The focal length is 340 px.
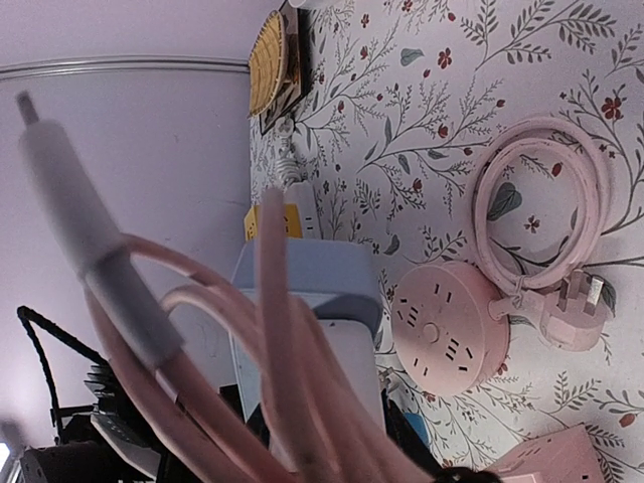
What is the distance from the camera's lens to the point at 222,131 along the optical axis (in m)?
0.81

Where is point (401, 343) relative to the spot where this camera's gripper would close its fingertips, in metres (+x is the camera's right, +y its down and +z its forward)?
(0.063, 0.033, 0.175)

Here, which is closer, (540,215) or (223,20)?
(540,215)

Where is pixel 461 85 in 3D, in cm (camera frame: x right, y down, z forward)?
(10.3, -11.6, 22.6)

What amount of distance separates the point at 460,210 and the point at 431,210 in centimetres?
3.2

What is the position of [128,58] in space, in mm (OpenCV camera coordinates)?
(-475, -439, 660)

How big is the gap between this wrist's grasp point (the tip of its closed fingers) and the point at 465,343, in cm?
14.6

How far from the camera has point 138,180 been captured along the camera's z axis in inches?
28.37

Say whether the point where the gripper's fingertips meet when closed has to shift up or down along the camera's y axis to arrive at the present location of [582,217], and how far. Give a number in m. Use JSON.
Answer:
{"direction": "up", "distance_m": 0.064}

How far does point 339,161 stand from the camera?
40.4 centimetres

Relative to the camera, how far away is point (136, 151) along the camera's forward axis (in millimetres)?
713

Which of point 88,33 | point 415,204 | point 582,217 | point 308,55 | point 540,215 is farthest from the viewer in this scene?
point 88,33

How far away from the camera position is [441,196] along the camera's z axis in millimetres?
260

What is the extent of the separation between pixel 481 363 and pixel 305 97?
428mm

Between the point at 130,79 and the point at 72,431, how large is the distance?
0.77m

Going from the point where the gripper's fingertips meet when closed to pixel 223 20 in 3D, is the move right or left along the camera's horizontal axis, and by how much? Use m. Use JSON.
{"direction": "left", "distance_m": 0.206}

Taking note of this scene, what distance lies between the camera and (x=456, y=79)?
22.9 cm

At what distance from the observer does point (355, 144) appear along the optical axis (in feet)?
1.20

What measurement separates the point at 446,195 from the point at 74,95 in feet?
2.79

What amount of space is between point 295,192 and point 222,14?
0.43 metres

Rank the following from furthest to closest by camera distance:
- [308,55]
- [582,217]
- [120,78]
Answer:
1. [120,78]
2. [308,55]
3. [582,217]

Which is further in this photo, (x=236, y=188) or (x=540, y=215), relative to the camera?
(x=236, y=188)

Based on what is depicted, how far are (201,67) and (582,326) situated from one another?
2.941 feet

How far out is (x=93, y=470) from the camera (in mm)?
167

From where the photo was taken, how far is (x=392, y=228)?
12.59 inches

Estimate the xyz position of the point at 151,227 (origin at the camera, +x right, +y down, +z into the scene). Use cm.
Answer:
(-40.8, -2.8, 74.4)

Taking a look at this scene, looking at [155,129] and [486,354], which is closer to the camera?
[486,354]
